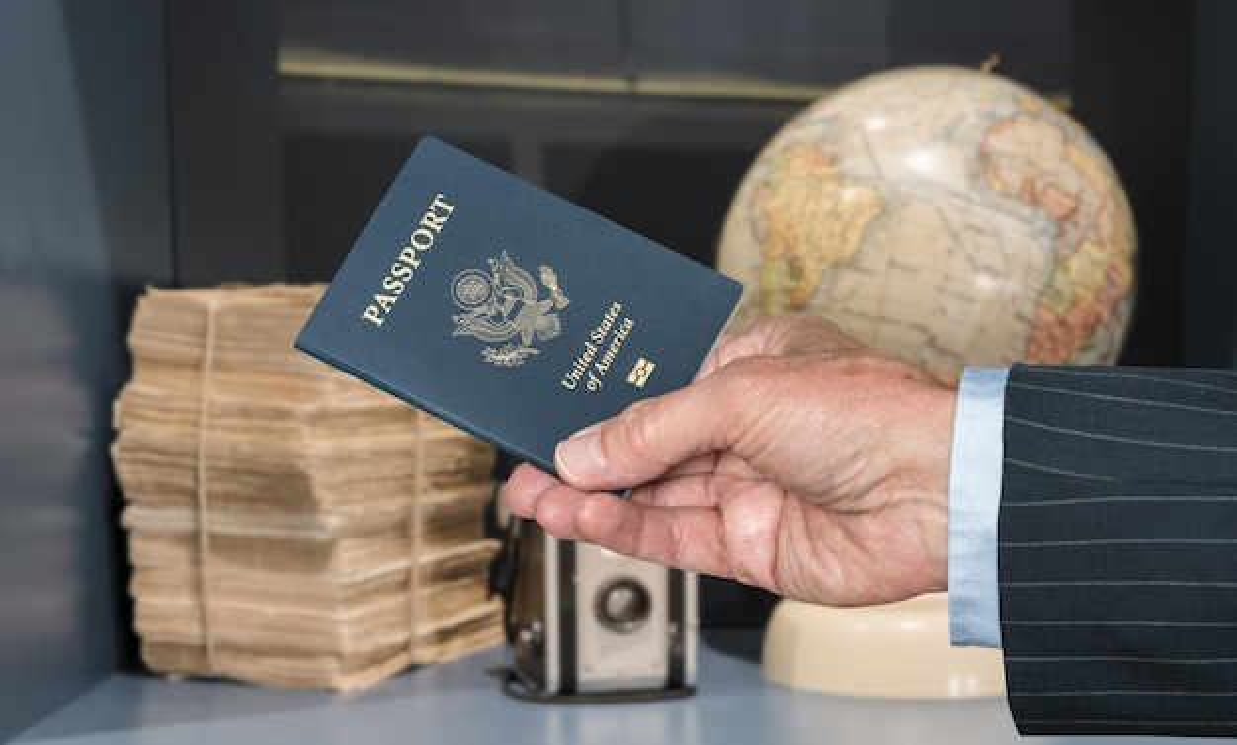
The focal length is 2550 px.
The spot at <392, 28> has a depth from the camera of 1571 millimetres.
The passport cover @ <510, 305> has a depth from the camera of 1001 millimetres.
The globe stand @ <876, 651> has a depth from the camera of 1342 millimetres.
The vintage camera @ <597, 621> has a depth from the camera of 1346 millimetres.
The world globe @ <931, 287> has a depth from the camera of 1314 millimetres.
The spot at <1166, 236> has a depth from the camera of 1623 millimetres.
